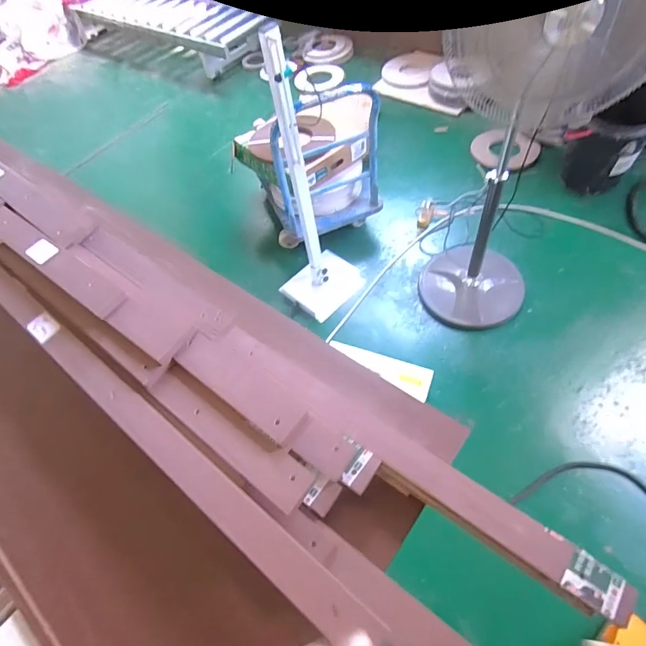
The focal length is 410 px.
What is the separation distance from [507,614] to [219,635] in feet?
3.00

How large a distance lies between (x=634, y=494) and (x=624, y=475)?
0.216 ft

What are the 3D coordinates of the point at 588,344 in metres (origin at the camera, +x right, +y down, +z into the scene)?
(1.085, 0.087, 1.675)

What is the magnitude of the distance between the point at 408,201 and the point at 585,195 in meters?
1.01

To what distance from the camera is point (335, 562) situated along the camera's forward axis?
1.877 feet

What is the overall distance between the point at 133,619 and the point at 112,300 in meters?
0.49

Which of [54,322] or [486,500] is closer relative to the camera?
[486,500]

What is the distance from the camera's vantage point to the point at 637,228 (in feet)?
6.94

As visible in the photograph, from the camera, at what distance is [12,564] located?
2.276 ft

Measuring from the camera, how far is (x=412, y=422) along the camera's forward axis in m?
0.72

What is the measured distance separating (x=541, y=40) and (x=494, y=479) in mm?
1359

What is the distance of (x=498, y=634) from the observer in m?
1.10

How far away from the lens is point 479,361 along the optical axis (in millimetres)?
1663

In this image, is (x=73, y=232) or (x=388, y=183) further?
(x=388, y=183)

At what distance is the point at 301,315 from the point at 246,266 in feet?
1.66

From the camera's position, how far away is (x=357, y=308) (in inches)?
75.32

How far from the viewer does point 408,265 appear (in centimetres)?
202.5

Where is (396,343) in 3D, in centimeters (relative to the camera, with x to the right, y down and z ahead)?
(31.7, 8.9, 176.9)

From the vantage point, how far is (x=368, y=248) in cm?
214.2

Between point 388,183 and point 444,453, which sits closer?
point 444,453

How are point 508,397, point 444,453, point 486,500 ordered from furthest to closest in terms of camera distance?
point 508,397 > point 444,453 > point 486,500

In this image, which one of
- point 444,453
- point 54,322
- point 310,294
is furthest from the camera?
point 310,294

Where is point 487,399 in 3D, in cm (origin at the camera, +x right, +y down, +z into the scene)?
(64.9, 30.1, 162.2)
